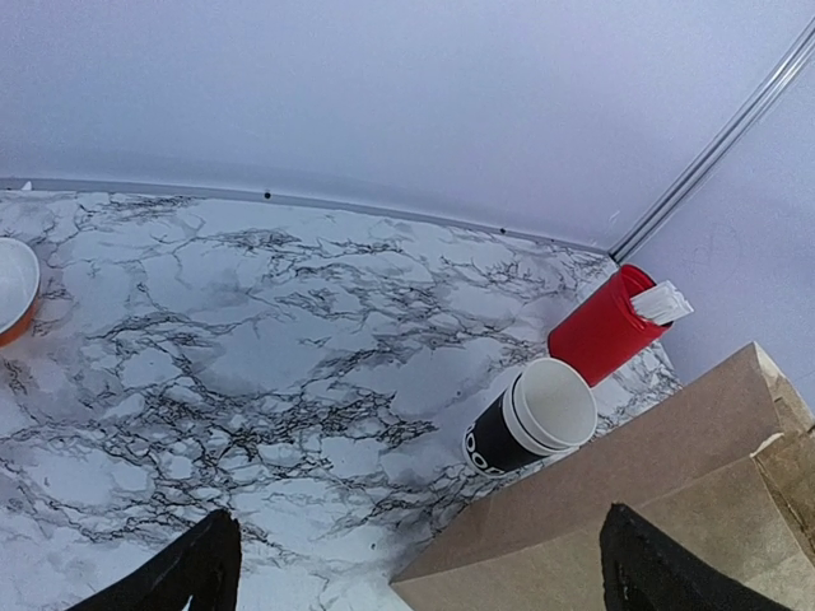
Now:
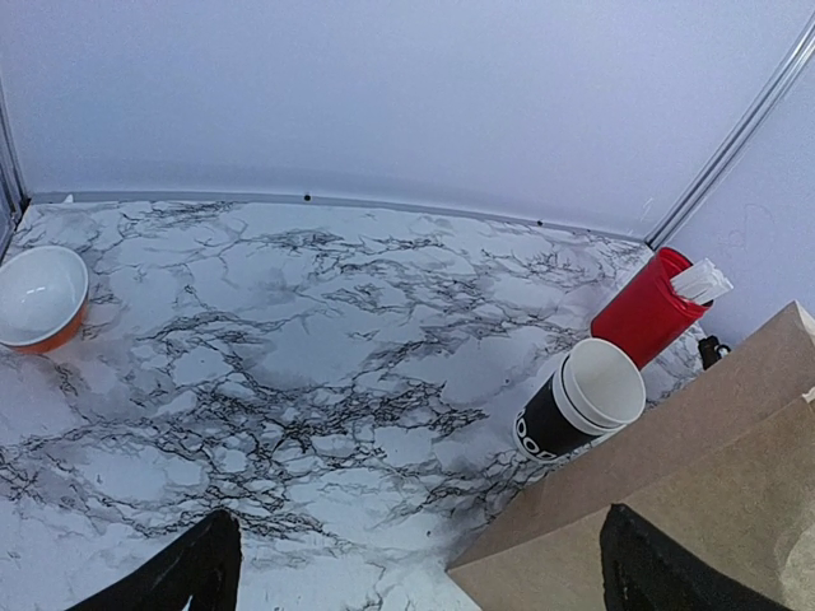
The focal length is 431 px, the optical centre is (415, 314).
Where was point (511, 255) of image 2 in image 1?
[470, 263]
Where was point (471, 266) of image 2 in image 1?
[429, 273]
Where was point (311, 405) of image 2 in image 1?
[259, 412]
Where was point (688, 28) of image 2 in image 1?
[668, 45]
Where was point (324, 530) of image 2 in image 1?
[268, 540]
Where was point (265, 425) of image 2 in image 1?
[212, 432]
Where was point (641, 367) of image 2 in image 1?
[595, 384]
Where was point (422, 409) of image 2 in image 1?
[370, 419]
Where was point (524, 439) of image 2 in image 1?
[472, 454]
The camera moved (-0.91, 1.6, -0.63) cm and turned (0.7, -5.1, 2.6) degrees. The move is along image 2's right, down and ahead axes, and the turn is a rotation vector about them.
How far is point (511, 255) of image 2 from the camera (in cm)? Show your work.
In image 1: (470, 263)
Lens distortion: small
Without the rotation = (470, 263) rotated by (-0.7, 5.1, -2.6) degrees = (507, 264)
Disparity in y = 264 - 255 = 9 px, too small to triangulate
Depth ≈ 62.8 cm
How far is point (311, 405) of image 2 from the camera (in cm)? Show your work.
In image 1: (259, 412)
Lens distortion: too large to triangulate
Depth ≈ 38.4 cm
